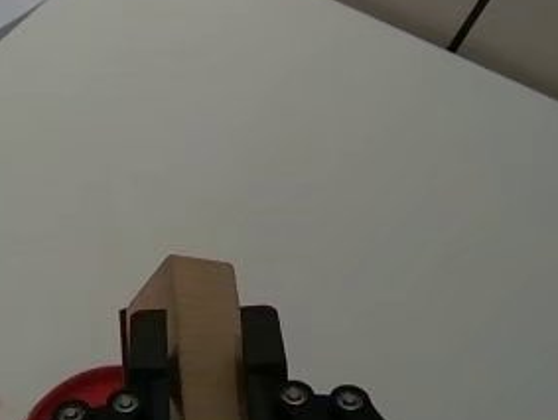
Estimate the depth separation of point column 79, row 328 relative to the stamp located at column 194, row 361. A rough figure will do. about 0.10 metres
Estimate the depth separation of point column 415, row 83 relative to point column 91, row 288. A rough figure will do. about 0.11 metres
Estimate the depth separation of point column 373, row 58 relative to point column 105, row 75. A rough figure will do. about 0.06 metres
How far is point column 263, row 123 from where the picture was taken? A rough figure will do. about 0.34 metres
